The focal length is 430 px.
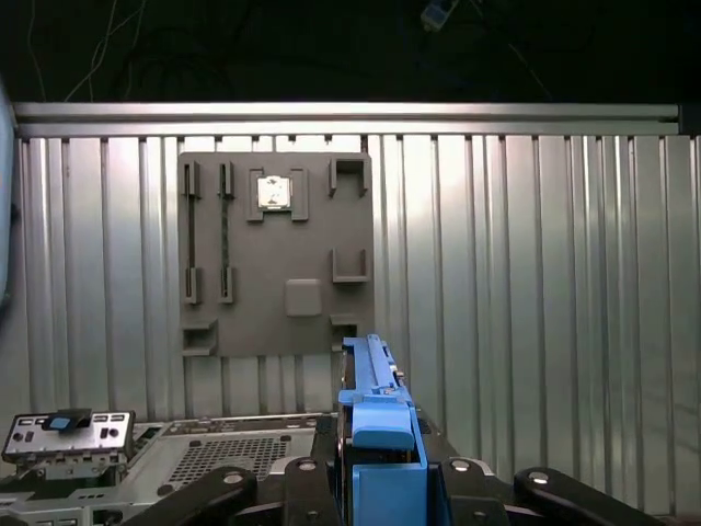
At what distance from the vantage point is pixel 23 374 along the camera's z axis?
1.474 feet

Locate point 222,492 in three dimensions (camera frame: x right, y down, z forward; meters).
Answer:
(-0.029, 0.051, 0.097)

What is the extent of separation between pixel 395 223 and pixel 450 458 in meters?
0.382

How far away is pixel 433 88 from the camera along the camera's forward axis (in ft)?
4.409

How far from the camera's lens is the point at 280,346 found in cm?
46.6

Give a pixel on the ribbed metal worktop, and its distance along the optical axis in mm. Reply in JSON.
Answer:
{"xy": [525, 275], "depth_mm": 499}

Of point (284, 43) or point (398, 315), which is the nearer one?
point (398, 315)

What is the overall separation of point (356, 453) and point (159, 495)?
247mm

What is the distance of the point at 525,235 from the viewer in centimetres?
50.0

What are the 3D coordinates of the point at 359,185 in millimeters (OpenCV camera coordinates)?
(10, -90, 472)

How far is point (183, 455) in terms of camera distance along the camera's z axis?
1.205 feet

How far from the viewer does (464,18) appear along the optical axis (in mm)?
1344

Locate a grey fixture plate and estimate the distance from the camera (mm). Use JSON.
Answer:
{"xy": [273, 284], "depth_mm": 464}

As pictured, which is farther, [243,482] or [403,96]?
[403,96]

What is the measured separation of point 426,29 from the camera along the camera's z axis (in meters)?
1.336

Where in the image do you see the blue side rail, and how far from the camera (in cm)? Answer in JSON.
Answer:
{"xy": [377, 422], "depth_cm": 12.3}

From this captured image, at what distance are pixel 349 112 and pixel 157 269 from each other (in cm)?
27.1

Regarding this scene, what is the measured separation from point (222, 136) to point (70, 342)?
274mm

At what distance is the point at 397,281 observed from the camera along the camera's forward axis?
1.594 ft

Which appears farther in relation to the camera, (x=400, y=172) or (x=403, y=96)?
(x=403, y=96)
